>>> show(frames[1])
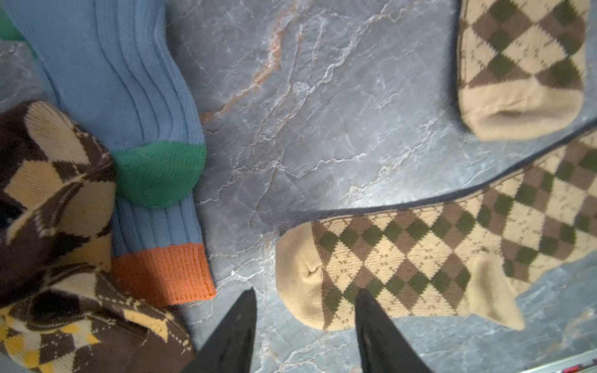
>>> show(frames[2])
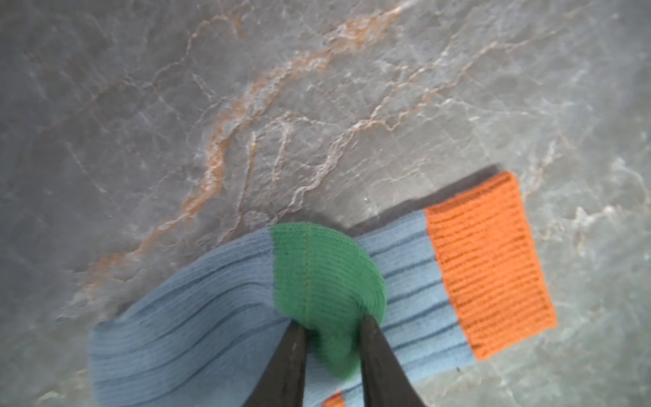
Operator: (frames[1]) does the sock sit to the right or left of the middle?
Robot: Right
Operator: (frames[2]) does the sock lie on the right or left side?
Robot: Left
